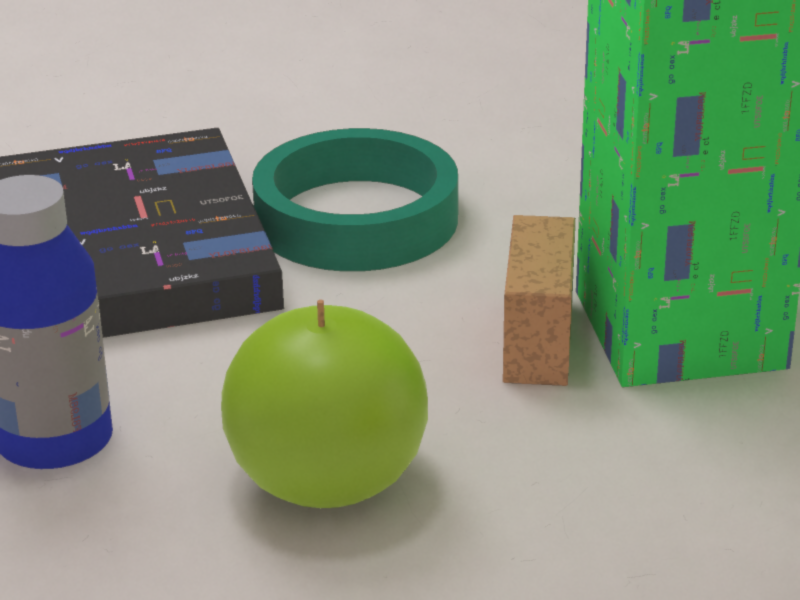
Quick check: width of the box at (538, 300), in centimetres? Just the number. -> 2.6
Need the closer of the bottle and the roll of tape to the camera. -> bottle
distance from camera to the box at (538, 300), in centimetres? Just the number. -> 74.1
